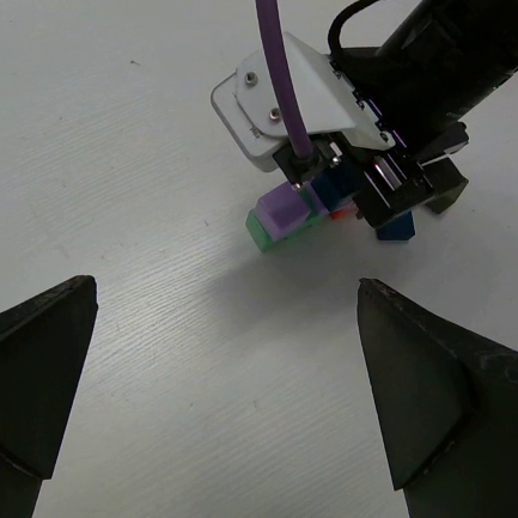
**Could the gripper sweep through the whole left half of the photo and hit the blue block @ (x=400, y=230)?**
No

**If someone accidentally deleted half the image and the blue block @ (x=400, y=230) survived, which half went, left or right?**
Left

